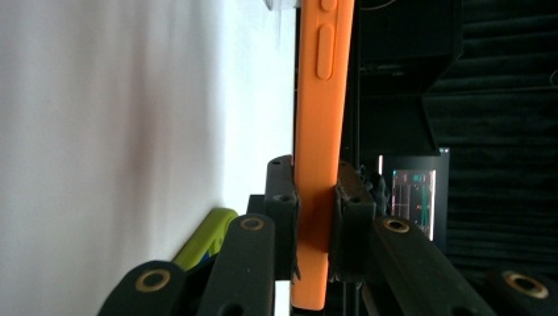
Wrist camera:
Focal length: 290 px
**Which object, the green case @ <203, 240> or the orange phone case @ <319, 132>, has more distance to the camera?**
The green case

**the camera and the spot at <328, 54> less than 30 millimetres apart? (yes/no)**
No

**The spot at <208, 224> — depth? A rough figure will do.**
187 millimetres

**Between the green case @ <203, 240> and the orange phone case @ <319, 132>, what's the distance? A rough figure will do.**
125 millimetres

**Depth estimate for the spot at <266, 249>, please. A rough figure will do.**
59 millimetres

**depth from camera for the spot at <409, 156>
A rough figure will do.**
1417 millimetres

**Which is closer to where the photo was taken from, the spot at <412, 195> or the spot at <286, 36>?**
The spot at <286, 36>

